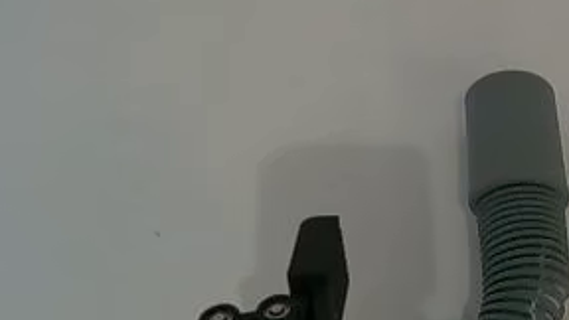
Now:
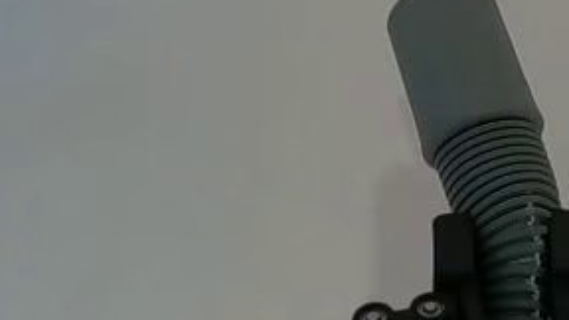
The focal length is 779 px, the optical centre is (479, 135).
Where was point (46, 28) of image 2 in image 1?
out of view
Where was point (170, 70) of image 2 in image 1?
out of view
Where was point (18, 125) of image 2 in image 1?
out of view
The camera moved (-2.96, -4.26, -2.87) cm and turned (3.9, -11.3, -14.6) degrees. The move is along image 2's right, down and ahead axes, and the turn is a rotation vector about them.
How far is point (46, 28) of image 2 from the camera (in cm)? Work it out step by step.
In image 1: out of view, so can't triangulate
Depth ≈ 36.2 cm
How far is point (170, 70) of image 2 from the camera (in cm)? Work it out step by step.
In image 1: out of view, so can't triangulate
Depth ≈ 34.7 cm
